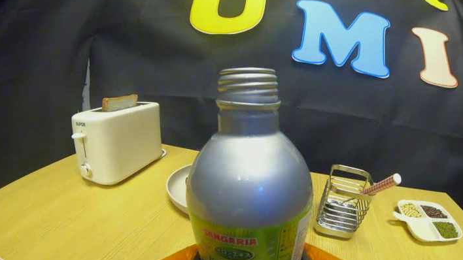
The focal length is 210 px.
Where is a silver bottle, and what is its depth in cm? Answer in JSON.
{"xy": [250, 183], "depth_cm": 8.0}
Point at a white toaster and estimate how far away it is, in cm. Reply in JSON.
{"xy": [116, 136], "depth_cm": 36.5}
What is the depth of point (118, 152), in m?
0.380
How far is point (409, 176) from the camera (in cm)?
58.4
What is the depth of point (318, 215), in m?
0.315
